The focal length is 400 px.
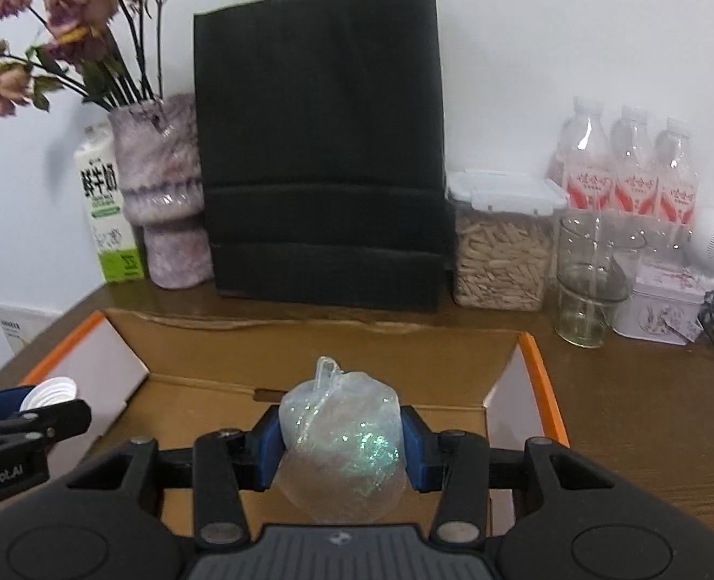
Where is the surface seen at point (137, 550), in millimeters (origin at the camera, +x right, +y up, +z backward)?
(-32, -38, -43)

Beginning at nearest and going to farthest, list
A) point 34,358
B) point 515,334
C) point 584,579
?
point 584,579 < point 515,334 < point 34,358

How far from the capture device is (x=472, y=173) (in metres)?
0.429

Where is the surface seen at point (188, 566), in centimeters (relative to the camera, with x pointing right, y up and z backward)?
(-2.4, -3.9, -4.3)

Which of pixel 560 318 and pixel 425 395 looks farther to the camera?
pixel 560 318

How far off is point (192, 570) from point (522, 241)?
375mm

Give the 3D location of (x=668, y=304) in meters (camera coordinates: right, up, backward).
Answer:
(0.315, -0.008, -0.316)

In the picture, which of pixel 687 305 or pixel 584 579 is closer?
pixel 584 579

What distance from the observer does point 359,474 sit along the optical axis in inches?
4.27

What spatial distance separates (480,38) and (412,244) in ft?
0.831

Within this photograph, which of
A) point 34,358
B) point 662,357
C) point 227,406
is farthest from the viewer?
point 34,358

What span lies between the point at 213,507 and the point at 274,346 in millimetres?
218

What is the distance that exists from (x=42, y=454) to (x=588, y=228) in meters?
0.443

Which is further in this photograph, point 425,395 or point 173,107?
point 173,107

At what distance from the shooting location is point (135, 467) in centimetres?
6.9

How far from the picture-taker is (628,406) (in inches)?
10.37

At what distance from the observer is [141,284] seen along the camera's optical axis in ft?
1.664

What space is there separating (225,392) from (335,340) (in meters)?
0.110

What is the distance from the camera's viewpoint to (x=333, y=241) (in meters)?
0.403

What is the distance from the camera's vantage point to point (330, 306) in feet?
1.407

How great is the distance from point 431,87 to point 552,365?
0.851 feet

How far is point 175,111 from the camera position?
1.263ft

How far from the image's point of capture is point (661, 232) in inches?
14.17
